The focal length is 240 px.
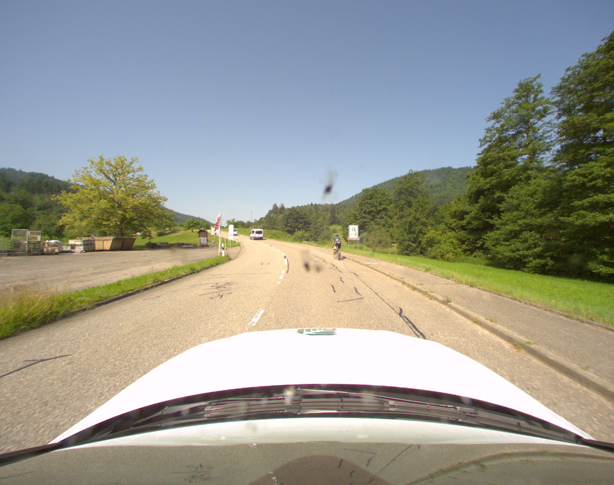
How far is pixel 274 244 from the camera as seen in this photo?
42081 mm

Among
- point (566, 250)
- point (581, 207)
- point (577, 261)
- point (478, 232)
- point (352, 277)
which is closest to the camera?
point (352, 277)

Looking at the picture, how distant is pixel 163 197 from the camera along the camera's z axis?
2895 cm

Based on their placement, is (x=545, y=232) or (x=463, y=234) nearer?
(x=545, y=232)

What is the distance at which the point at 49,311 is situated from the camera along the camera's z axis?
504cm

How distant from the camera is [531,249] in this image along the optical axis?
2289 centimetres

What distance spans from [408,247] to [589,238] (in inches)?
1037

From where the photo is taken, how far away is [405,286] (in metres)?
7.33

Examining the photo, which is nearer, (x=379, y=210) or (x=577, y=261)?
(x=577, y=261)

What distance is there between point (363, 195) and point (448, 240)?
41662 millimetres

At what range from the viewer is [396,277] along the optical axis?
8.43 metres

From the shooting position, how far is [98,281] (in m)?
9.37

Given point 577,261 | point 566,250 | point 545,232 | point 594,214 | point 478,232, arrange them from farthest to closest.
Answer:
1. point 478,232
2. point 545,232
3. point 566,250
4. point 577,261
5. point 594,214

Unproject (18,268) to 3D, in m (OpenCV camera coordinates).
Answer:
(-13.96, 1.24, 12.23)

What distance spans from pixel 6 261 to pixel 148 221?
45.8 feet

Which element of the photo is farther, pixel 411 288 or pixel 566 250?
pixel 566 250

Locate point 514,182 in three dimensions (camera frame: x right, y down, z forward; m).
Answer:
(24.22, -6.95, 27.46)

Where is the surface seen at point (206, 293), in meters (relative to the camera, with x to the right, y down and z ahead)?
(-2.93, 1.47, 7.24)

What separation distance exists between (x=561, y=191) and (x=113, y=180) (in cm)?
4628

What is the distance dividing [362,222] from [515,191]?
51.4 meters

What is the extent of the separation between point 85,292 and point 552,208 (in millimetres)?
34504

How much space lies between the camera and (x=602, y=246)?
18076 mm

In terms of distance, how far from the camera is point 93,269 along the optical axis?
1234 centimetres
